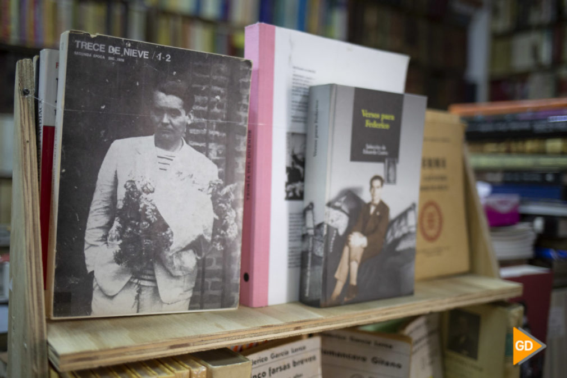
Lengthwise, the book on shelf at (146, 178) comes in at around 0.234 m.
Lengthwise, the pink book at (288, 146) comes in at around 0.270 m.
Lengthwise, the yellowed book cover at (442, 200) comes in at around 0.195 m.
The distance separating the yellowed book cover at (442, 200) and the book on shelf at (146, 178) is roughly 0.400 m.
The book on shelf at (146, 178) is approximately 0.165 m in width.
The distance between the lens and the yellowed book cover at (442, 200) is 0.912 m.
